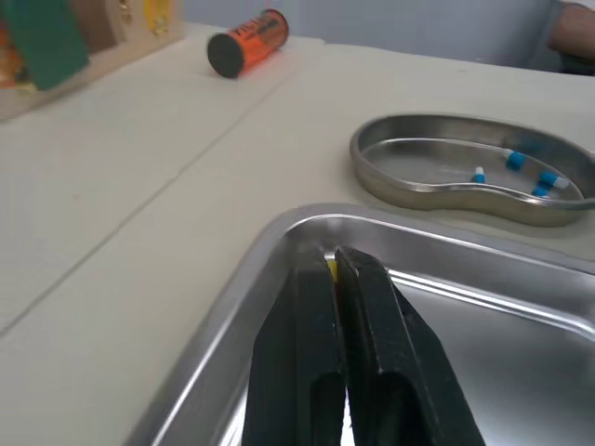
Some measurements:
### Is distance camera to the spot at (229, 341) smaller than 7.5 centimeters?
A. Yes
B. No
B

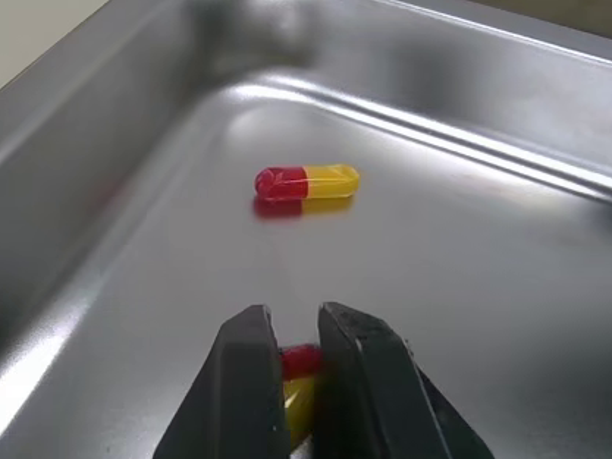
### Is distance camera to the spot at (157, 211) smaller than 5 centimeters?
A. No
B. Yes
A

